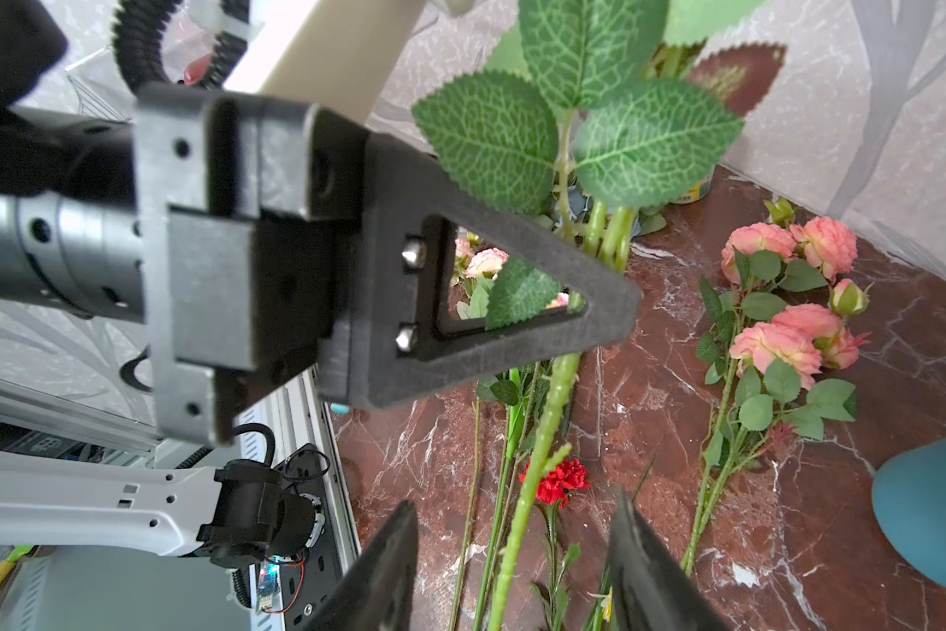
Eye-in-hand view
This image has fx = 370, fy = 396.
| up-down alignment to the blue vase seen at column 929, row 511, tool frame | 153mm down |
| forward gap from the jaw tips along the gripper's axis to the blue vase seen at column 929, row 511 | 115mm |
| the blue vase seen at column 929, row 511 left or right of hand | right |
